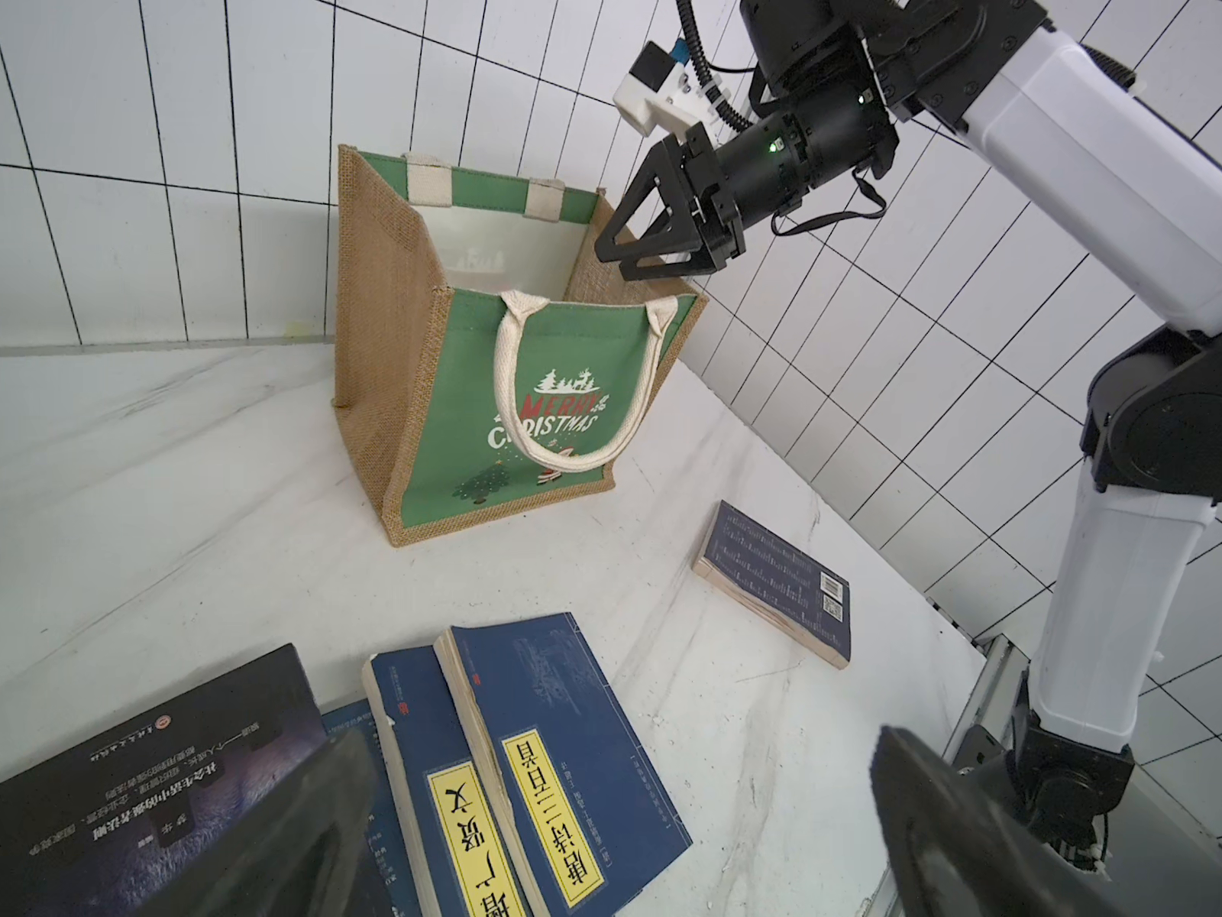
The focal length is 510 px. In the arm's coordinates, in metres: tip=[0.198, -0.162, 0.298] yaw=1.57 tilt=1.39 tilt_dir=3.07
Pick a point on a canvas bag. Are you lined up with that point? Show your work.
Canvas bag: pixel (565, 373)
Spot straight below the gripper: below the picture
Offset right in the picture ≈ 0.005 m
Offset up in the picture ≈ 0.311 m
Picture right, in the arm's axes = (cos(yaw), sin(yaw)) = (cos(1.57), sin(1.57)) = (0.001, 1.000)
Picture up, in the arm's axes = (-sin(yaw), cos(yaw)) = (-1.000, 0.001)
Move = offset right * picture right + offset up * picture up = 0.005 * (0.001, 1.000) + 0.311 * (-1.000, 0.001) = (-0.311, 0.005) m
New position = tip + move = (0.198, -0.162) + (-0.311, 0.005) = (-0.113, -0.157) m
Length of the move = sqrt((-0.311)^2 + 0.005^2) = 0.311 m
Lined up (within 0.02 m)? 0.311 >= 0.02, so no
